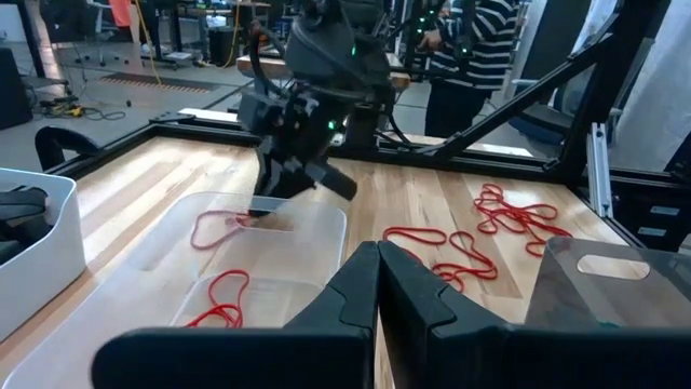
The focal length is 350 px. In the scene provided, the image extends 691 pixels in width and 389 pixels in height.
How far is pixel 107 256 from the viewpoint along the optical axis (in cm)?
33.4

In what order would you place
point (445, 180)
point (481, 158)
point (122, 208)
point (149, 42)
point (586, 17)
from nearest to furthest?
point (122, 208)
point (445, 180)
point (481, 158)
point (586, 17)
point (149, 42)

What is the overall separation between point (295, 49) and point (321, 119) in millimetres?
70

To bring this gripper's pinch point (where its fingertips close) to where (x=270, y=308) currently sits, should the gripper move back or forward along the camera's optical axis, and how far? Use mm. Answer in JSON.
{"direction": "forward", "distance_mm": 188}

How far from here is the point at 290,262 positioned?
355 millimetres

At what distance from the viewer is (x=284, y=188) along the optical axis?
0.396 metres

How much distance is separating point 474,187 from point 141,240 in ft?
1.519

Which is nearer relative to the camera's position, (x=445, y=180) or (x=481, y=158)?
(x=445, y=180)

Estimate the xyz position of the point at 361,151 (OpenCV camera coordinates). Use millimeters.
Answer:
(23, -79, 608)

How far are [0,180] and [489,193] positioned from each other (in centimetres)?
57.3

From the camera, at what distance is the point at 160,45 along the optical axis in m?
4.928

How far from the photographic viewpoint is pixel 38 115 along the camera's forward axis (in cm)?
316.9

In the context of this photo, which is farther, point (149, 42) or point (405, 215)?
point (149, 42)

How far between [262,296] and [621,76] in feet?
1.922

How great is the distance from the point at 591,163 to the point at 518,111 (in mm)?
140

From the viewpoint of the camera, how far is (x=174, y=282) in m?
0.313

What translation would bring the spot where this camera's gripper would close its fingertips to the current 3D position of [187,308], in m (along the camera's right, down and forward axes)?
(-0.143, 0.073, 0.177)

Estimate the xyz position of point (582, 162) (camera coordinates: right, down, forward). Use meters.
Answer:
(0.389, -0.057, 0.574)

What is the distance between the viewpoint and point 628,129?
235.6 cm

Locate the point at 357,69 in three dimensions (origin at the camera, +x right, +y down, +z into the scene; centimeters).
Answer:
(0.9, -11.9, 32.7)

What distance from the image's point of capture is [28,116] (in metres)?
3.013

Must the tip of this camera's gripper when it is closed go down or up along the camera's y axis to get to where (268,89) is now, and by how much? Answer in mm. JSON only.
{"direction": "up", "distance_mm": 130}

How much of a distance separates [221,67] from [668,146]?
5.134 metres

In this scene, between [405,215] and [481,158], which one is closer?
[405,215]

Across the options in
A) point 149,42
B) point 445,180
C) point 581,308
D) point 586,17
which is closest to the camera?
point 581,308

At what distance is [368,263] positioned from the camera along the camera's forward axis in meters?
0.086

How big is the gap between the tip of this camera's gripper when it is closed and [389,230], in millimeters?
315
